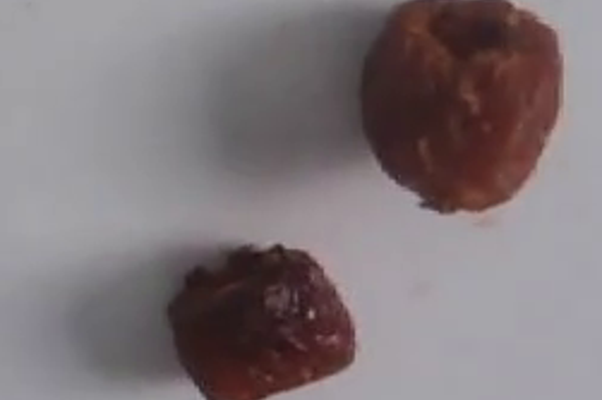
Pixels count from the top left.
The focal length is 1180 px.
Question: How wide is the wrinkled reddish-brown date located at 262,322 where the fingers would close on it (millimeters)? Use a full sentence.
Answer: The real width of the wrinkled reddish-brown date located at 262,322 is roughly 24 millimetres.

